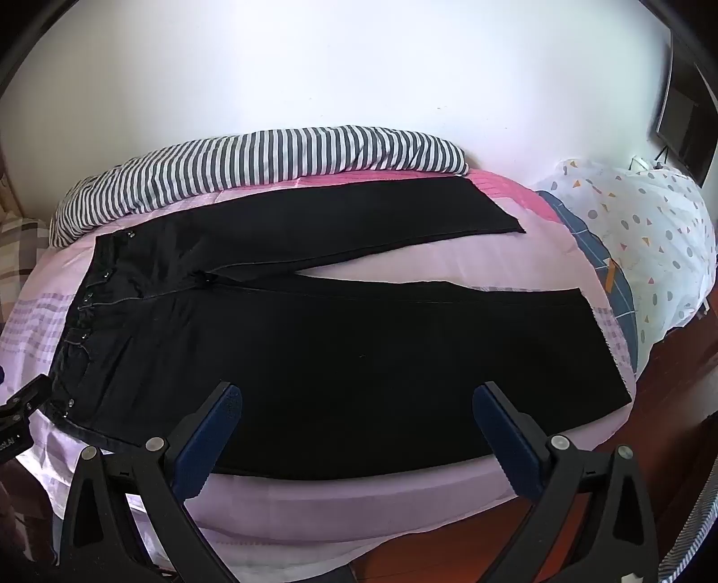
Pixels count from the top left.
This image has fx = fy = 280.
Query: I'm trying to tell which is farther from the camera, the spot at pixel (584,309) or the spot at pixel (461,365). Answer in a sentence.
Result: Of the pair the spot at pixel (584,309) and the spot at pixel (461,365), the one farther out is the spot at pixel (584,309).
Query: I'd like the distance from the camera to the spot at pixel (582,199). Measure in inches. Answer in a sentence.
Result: The camera is separated from the spot at pixel (582,199) by 21 inches.
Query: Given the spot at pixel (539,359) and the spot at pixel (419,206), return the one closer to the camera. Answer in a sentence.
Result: Looking at the spot at pixel (539,359) and the spot at pixel (419,206), what sits nearer the lens is the spot at pixel (539,359).
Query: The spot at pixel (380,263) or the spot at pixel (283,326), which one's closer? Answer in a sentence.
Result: Depth-wise, of the spot at pixel (283,326) and the spot at pixel (380,263), the nearer is the spot at pixel (283,326).
